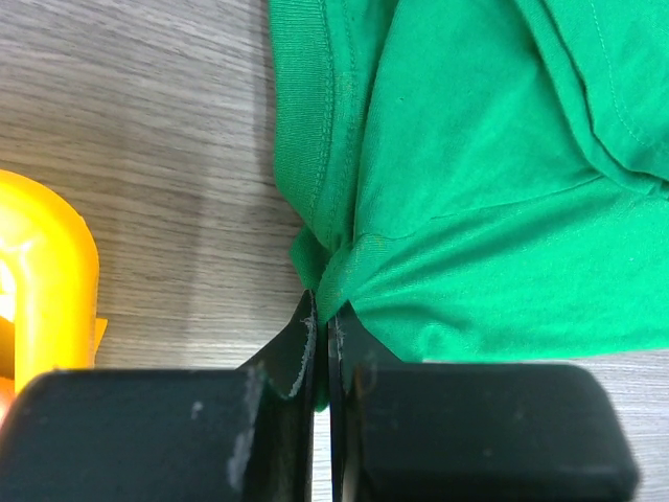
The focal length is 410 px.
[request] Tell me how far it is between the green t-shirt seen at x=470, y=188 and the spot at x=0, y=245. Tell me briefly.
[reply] 151 mm or so.
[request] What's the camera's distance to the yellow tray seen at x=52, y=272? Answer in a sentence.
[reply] It's about 74 mm away.
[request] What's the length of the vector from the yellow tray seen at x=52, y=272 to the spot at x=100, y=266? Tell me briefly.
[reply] Somewhere around 64 mm.
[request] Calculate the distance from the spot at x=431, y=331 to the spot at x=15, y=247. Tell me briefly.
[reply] Best guess: 147 mm.
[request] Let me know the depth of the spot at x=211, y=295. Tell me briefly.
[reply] Roughly 149 mm.
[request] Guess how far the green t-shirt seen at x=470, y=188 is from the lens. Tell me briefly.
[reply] Somewhere near 167 mm.
